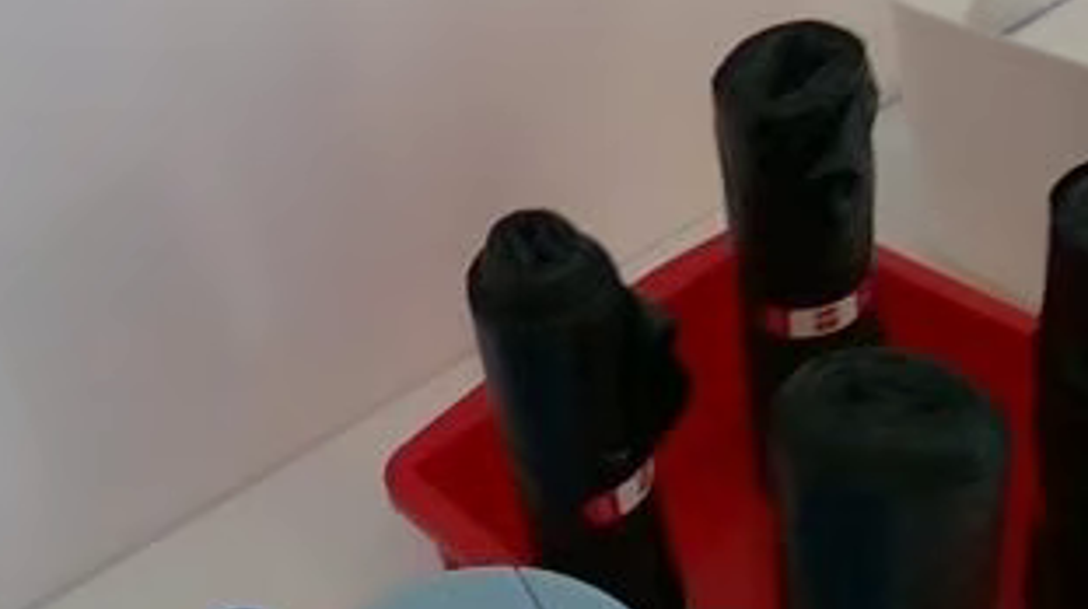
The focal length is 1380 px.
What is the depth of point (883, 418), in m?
0.253
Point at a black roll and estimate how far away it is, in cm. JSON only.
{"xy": [582, 358], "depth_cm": 32.3}
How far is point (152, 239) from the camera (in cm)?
45.1
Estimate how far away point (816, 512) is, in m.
0.259
